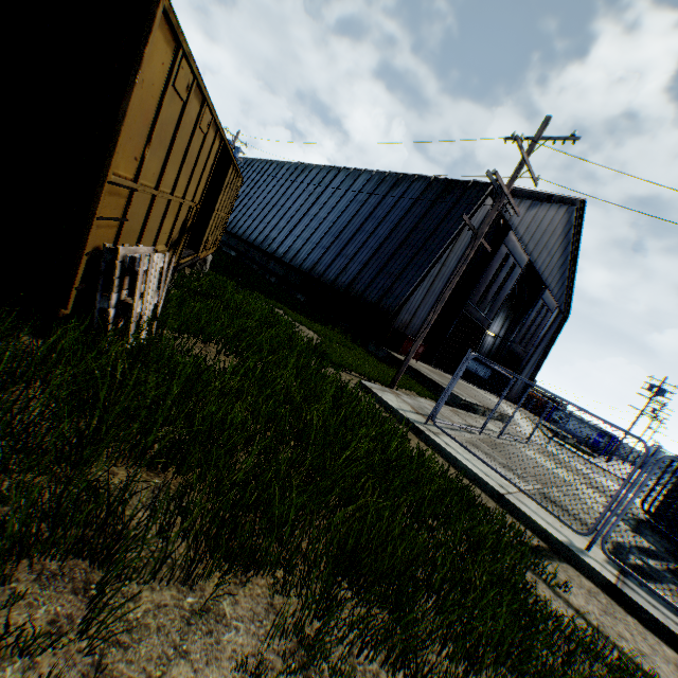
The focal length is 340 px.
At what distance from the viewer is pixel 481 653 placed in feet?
8.48

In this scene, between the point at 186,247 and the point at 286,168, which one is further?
the point at 286,168

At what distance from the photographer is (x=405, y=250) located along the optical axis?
66.8 feet

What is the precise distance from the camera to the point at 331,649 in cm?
208

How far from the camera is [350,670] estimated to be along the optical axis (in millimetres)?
2131

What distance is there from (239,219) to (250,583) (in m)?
37.7

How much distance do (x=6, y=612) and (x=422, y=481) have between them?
13.7 feet

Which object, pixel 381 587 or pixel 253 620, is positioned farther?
pixel 381 587

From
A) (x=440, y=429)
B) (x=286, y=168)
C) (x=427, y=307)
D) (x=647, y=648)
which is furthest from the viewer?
(x=286, y=168)

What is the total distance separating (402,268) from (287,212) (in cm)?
1579

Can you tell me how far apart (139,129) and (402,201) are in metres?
21.2

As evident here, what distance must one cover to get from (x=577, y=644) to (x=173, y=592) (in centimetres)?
384

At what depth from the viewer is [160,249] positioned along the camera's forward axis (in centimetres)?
616

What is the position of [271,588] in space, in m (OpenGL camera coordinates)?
(-0.47, -1.75, -2.38)

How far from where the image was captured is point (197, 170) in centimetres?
673

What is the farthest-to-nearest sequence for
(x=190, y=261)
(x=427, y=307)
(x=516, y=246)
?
(x=516, y=246) → (x=427, y=307) → (x=190, y=261)

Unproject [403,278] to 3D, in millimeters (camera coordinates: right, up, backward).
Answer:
(3669, 3487, -19406)

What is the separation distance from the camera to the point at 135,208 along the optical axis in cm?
441

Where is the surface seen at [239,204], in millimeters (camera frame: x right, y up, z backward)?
(-11039, 14935, -37781)

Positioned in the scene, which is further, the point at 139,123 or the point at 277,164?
the point at 277,164

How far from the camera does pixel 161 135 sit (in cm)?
430

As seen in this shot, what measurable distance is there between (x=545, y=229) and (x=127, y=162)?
2866 cm

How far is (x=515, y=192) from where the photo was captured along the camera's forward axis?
21141 millimetres
